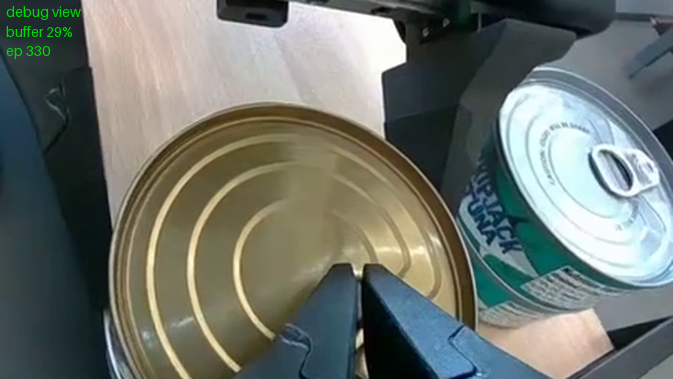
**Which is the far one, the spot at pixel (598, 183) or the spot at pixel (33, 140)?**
The spot at pixel (33, 140)

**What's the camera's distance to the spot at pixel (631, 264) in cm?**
15.1 centimetres

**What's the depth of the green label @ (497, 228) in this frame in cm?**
16.0 centimetres

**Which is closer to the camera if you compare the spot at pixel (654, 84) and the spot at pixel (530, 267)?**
The spot at pixel (530, 267)

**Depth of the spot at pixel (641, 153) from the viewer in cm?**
17.8 centimetres

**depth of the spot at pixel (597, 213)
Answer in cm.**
15.4 centimetres

